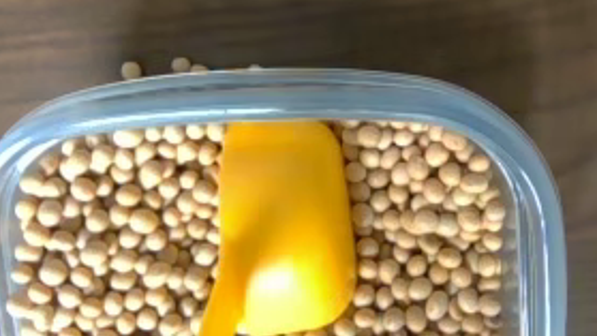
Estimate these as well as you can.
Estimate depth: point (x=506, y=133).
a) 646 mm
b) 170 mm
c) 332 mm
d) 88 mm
b
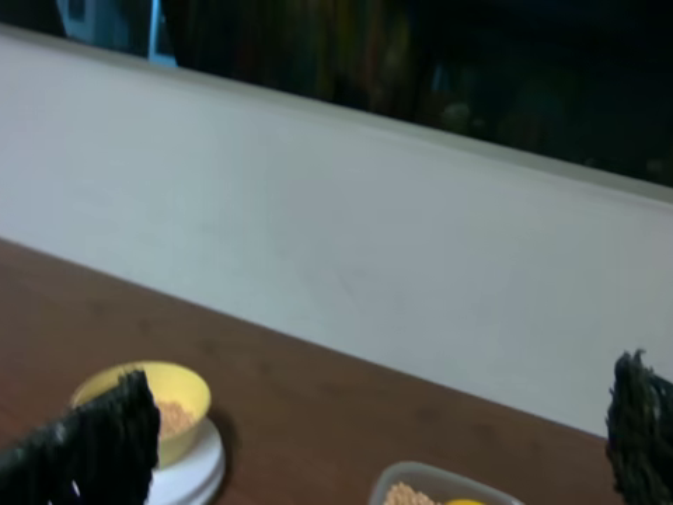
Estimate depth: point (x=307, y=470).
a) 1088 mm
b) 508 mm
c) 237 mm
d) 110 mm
b
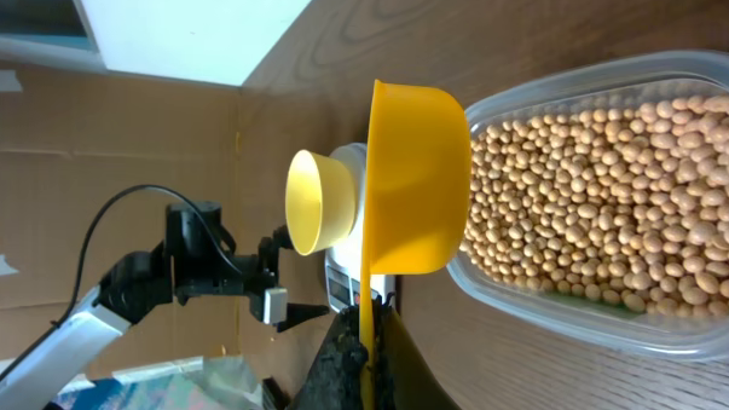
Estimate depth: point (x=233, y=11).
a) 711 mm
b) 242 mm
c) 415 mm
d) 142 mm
a
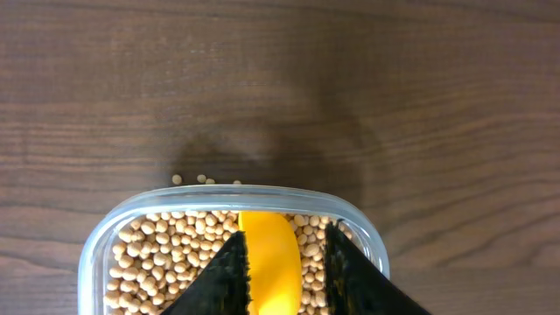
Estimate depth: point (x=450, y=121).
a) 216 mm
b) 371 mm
a
